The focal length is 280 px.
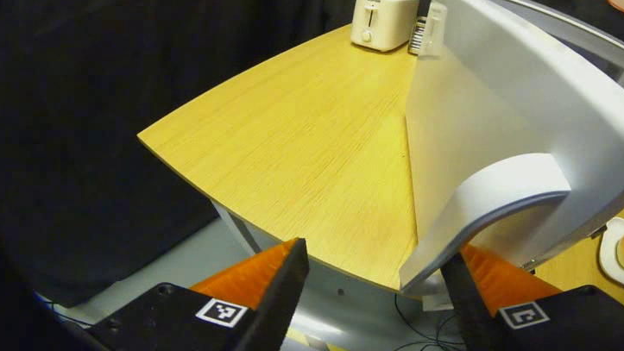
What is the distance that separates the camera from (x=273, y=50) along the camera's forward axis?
2.669 feet

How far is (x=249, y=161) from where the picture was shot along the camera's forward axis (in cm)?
36.0

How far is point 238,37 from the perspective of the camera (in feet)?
2.194

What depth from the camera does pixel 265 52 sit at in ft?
2.585

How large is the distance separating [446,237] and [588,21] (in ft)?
2.752

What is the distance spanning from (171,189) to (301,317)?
0.634 m

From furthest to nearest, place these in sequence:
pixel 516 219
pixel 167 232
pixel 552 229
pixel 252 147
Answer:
pixel 167 232, pixel 252 147, pixel 516 219, pixel 552 229

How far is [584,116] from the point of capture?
0.056 m

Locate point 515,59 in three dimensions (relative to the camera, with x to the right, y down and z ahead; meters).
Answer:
(0.100, -0.064, 0.098)

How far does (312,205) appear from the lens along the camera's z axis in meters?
0.314

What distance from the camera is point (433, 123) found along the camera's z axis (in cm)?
24.5

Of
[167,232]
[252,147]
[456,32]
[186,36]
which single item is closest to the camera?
[456,32]

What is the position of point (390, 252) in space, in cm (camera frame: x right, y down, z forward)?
(7.6, 9.3, 26.8)

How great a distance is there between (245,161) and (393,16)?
19.82 inches

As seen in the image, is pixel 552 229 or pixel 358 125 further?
pixel 358 125

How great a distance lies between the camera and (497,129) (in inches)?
4.79

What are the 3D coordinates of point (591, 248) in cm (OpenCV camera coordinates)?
(36.6, 14.8, 22.2)

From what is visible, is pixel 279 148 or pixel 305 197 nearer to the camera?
pixel 305 197

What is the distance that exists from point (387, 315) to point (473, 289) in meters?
0.929

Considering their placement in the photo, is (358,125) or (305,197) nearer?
(305,197)

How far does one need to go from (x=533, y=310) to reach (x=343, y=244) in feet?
0.738

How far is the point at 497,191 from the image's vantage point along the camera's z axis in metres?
0.084

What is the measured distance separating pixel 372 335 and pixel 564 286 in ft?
2.491
